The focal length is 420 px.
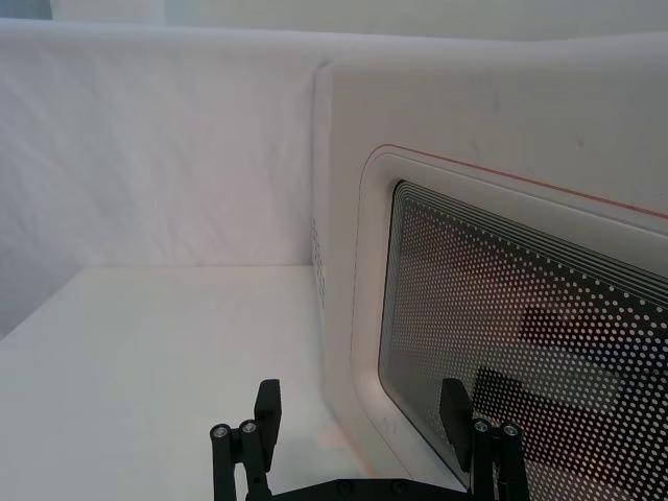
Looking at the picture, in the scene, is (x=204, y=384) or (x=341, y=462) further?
(x=204, y=384)

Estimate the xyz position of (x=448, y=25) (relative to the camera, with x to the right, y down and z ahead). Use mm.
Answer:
(159, -324, 591)

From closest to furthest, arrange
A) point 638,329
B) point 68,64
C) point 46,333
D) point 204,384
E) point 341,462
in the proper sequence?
1. point 638,329
2. point 341,462
3. point 204,384
4. point 46,333
5. point 68,64

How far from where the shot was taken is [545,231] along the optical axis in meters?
0.135

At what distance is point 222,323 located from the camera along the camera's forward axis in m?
0.442

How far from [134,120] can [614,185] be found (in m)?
0.516

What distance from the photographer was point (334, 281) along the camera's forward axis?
26.5cm

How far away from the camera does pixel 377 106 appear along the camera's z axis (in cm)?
20.8

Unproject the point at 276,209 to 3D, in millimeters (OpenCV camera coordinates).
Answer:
(-82, -55, 552)

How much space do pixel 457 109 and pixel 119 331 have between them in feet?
1.320

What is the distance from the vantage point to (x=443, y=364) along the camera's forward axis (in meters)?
0.205

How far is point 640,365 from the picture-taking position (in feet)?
0.398

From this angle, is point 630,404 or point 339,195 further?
point 339,195

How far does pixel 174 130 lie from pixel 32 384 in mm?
307

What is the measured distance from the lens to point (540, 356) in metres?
0.152

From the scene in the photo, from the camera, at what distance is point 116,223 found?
542 millimetres

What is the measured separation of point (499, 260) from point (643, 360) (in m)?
0.058

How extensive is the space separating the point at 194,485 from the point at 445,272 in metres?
0.211

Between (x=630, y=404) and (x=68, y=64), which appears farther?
(x=68, y=64)

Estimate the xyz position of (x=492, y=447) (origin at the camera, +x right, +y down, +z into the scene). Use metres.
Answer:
(0.056, 0.072, 0.150)

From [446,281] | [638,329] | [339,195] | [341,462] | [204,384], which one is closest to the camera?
[638,329]

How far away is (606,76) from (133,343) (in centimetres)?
42.3

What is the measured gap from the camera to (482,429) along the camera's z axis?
153 millimetres
